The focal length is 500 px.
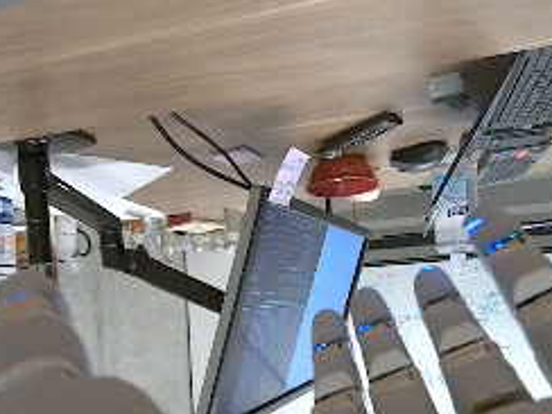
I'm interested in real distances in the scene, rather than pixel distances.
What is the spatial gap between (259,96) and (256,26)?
155mm

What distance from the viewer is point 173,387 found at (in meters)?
2.263

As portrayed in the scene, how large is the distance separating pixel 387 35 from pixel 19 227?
113.2 cm

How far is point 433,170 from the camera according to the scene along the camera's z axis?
107.5 centimetres

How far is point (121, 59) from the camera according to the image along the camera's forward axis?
56.5cm

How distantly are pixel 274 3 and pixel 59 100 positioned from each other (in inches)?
12.31

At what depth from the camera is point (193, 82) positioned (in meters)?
0.626

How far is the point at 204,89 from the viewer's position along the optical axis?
0.646 m

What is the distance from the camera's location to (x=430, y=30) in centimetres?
55.3

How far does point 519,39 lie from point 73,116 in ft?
1.800

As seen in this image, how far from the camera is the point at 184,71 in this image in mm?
598

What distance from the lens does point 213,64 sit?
0.587 meters

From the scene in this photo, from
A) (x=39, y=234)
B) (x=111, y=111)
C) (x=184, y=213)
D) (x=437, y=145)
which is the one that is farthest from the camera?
(x=184, y=213)

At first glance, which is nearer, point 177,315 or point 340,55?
point 340,55

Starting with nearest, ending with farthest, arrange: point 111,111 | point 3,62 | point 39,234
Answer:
point 3,62, point 111,111, point 39,234

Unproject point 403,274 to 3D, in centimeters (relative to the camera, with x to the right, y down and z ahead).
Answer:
(51.9, 25.9, 201.4)

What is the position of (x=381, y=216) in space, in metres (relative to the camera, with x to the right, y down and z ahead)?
(0.455, 0.047, 2.188)

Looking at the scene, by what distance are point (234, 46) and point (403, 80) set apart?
0.837ft

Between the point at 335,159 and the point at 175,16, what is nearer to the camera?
the point at 175,16

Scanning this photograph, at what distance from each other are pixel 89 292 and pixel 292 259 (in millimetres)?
1165

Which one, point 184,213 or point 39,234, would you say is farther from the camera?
point 184,213

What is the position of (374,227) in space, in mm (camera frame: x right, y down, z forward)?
(433, 92, 2217)

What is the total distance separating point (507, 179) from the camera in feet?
4.103
